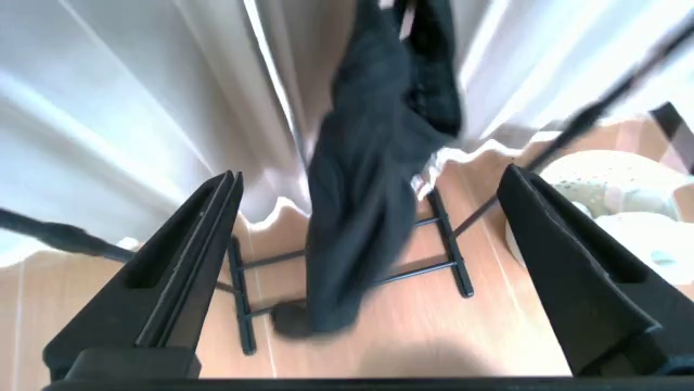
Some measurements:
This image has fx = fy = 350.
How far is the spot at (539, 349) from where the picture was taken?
The estimated depth of the spot at (539, 349) from the camera is 1148 mm.
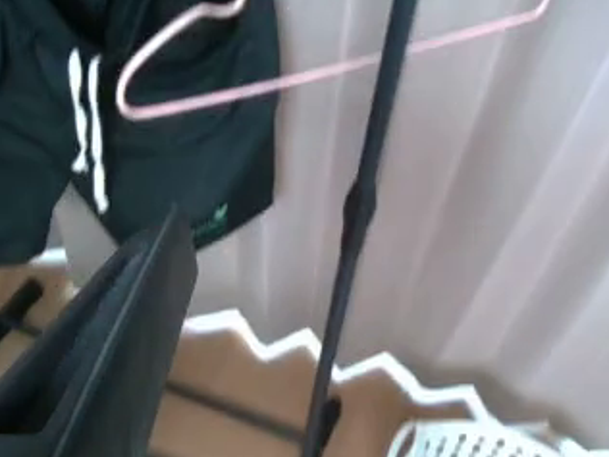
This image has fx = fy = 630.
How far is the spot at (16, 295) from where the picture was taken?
The estimated depth of the spot at (16, 295) from the camera is 1519 mm.
